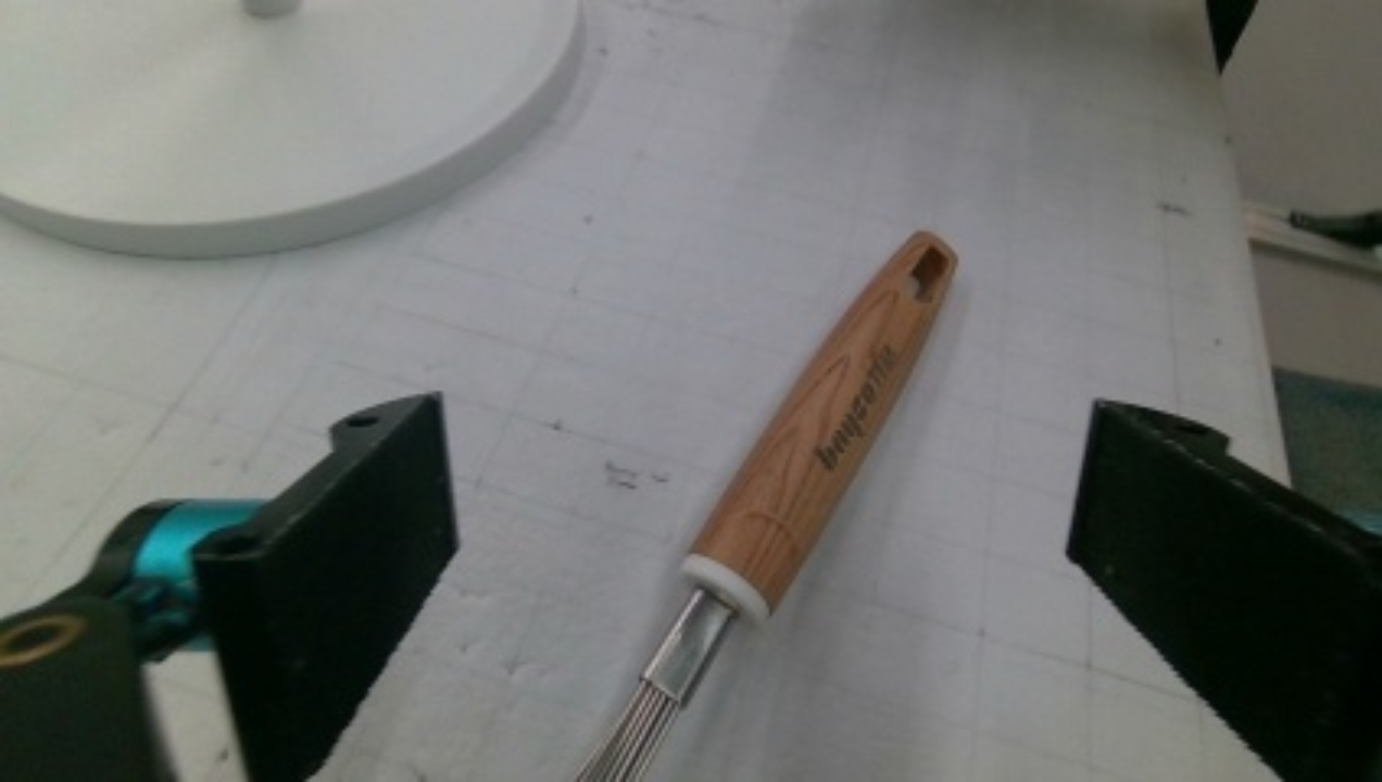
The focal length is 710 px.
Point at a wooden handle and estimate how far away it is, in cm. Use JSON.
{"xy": [774, 509], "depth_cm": 14.4}
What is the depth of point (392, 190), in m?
0.201
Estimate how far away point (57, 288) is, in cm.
18.9
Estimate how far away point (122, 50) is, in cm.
22.3
